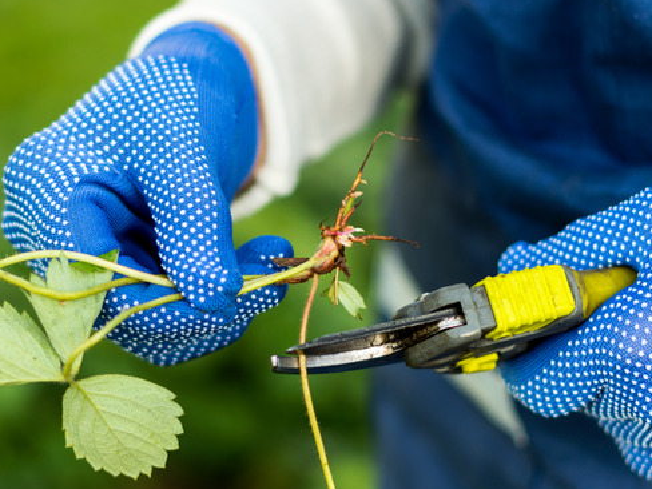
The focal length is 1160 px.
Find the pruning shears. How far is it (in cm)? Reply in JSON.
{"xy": [466, 323], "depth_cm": 48.9}
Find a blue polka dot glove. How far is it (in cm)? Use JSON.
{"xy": [155, 190], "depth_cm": 51.9}
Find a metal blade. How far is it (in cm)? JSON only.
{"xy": [366, 344], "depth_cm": 49.4}
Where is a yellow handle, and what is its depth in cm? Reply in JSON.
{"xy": [548, 295], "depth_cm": 50.0}
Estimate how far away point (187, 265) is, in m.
0.50
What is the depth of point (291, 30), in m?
0.66
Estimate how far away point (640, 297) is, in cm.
50.6
